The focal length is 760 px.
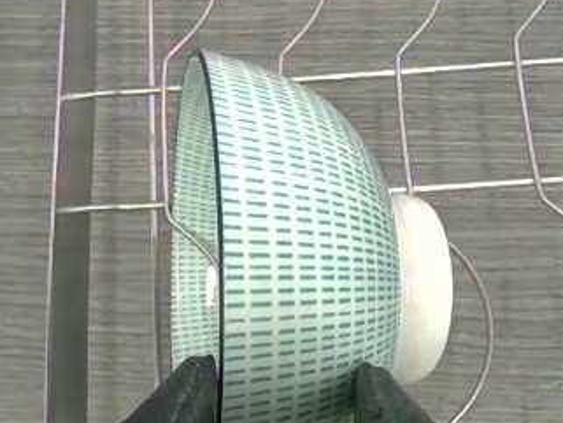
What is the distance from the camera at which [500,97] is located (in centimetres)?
29.3

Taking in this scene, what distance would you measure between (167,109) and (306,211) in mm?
174

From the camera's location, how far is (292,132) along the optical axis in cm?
15.3

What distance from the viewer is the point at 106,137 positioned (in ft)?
0.991

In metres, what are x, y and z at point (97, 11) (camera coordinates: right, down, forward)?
(-0.076, -0.082, 0.324)

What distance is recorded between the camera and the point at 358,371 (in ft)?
0.441

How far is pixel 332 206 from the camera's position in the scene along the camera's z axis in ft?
0.480

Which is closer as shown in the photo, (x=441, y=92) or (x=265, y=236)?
(x=265, y=236)

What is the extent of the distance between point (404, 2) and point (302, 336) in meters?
0.211

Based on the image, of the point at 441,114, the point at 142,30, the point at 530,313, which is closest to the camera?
the point at 530,313

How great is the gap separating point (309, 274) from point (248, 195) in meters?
0.018

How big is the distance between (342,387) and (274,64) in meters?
0.190

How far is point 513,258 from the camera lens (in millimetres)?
269

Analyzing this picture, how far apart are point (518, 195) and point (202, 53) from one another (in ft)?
0.513

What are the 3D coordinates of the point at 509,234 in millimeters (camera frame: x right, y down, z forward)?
(82, 9, 273)

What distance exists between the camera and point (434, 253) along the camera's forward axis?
7.03 inches

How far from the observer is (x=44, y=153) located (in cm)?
30.2

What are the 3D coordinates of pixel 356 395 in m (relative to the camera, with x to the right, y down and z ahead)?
(0.013, 0.032, 0.128)

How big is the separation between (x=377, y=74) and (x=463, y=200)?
0.061 meters

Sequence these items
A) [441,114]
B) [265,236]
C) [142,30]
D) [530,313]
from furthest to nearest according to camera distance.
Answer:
[142,30] → [441,114] → [530,313] → [265,236]

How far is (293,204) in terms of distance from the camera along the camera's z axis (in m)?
0.142

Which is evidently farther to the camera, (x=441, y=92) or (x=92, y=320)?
(x=441, y=92)

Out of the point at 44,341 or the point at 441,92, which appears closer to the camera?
the point at 44,341
